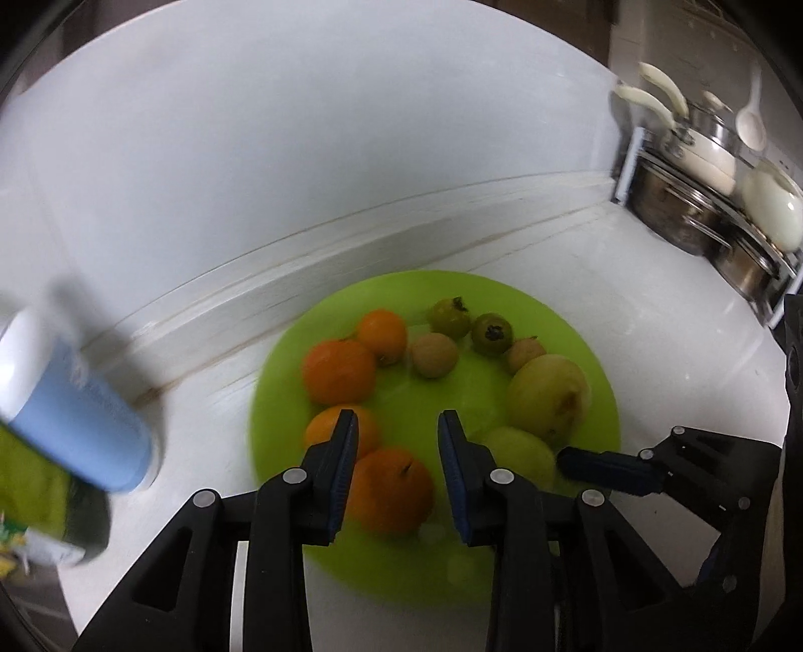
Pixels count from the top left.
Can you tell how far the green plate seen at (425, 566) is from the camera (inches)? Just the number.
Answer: 4.4
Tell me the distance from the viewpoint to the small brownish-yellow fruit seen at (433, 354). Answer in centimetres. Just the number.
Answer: 17.8
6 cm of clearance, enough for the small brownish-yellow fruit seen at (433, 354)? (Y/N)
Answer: Y
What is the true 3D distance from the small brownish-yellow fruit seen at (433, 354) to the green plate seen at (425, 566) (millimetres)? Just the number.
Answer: 116
